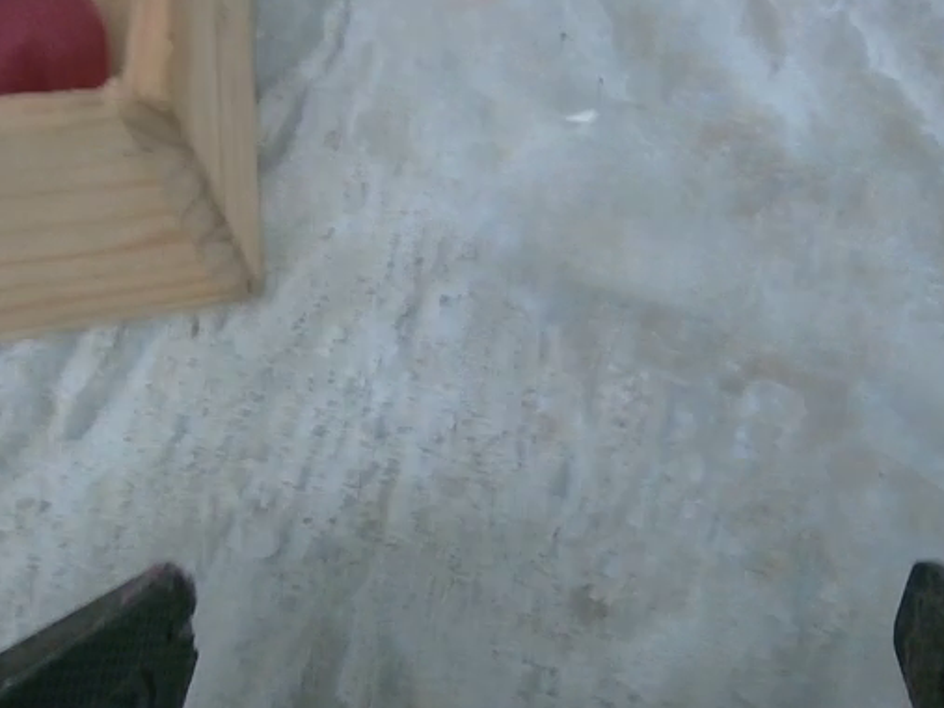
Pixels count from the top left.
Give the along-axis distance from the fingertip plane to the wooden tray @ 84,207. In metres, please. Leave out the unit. 0.040
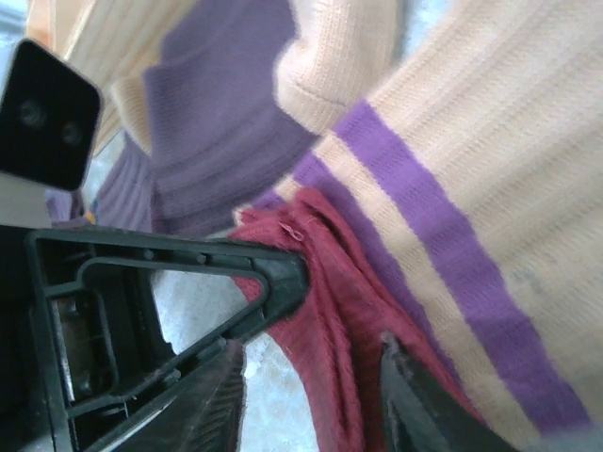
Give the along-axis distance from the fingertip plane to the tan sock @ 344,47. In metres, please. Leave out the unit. 0.036
